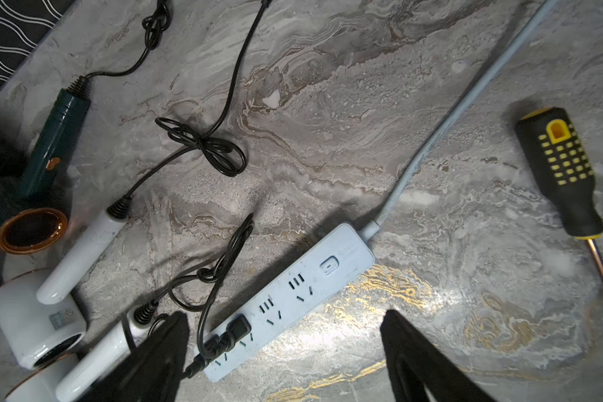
Work out the vector from the gripper's fingertips to the black-and-yellow tool handle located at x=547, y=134, giving x, y, z in inches along the camera axes x forward, y left, z up.
[2.7, -7.4, 3.6]
Tell me the x, y, z offset in inches from the gripper's fingertips to the dark green blow dryer, along camera axes x forward, y left, z up.
[8.7, 14.8, 1.0]
where's the power strip relative to the fingertips? xyz in inches, axes x forward, y left, z up
[4.6, -1.9, -0.2]
